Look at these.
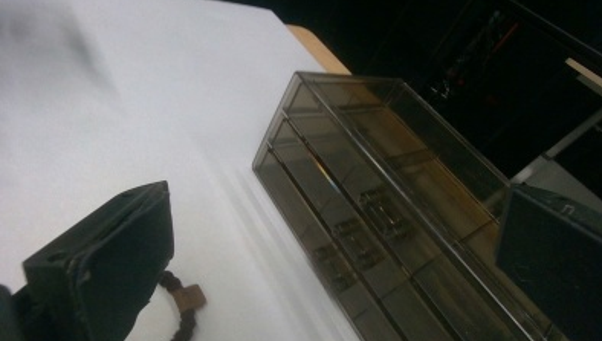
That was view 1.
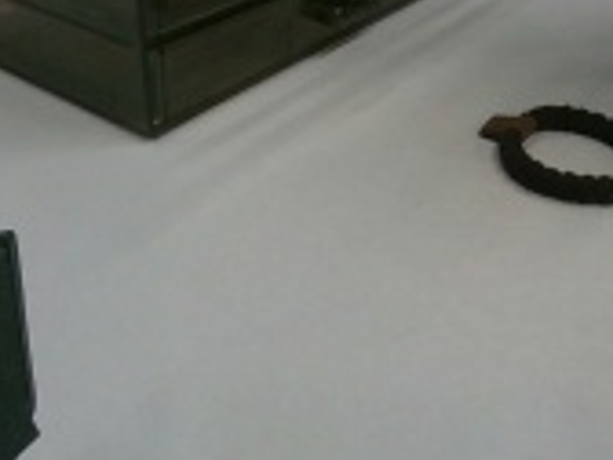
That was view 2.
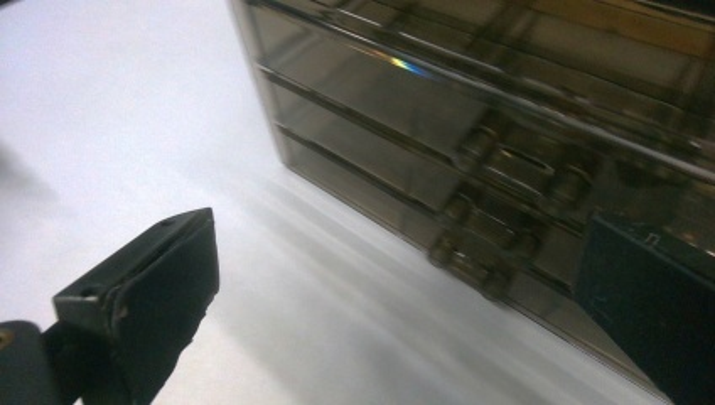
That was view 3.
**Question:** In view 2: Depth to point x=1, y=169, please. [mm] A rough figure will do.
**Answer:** Roughly 266 mm.

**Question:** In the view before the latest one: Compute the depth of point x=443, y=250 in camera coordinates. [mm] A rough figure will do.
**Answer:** About 243 mm from the camera.

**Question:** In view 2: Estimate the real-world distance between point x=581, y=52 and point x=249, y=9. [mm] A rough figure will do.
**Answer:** 165 mm

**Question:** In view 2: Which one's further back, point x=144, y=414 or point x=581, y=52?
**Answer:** The more distant is point x=581, y=52.

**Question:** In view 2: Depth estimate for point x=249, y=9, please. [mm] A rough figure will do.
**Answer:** Around 301 mm.

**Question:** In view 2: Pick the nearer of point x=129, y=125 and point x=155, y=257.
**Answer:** I'd say point x=155, y=257.

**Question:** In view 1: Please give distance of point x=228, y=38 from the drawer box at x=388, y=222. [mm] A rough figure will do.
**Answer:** Close to 367 mm.

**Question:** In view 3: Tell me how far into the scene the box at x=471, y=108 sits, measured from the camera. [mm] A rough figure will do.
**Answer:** Around 104 mm.

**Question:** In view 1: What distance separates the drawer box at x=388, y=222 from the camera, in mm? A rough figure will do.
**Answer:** Looks like 194 mm.

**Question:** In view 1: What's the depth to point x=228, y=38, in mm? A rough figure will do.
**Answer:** I'd estimate 455 mm.

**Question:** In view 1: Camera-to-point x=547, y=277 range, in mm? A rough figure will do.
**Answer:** It's 74 mm away.

